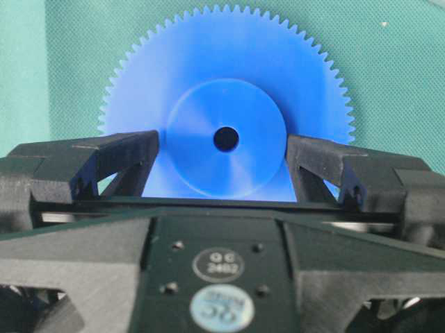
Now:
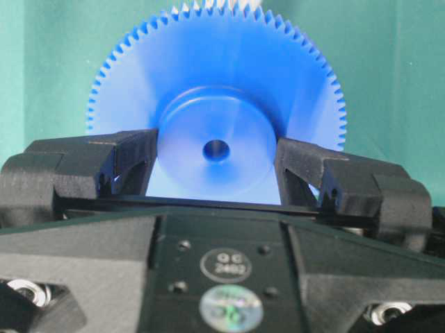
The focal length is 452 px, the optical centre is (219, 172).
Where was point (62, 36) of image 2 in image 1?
out of view
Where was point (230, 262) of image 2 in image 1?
moved
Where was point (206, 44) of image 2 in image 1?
out of view
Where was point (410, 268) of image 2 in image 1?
on the gripper
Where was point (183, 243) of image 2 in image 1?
moved
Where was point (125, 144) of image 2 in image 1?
moved
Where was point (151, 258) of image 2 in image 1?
on the gripper
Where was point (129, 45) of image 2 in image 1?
moved
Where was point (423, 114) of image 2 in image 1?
out of view
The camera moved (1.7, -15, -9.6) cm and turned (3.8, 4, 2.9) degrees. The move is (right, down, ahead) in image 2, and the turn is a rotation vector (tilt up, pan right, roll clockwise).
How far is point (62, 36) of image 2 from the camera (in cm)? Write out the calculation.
In image 1: out of view, so can't triangulate
Estimated depth ~ 28.4 cm
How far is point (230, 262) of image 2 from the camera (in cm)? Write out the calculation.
In image 1: it moved, so can't triangulate
Estimated depth ~ 8.5 cm
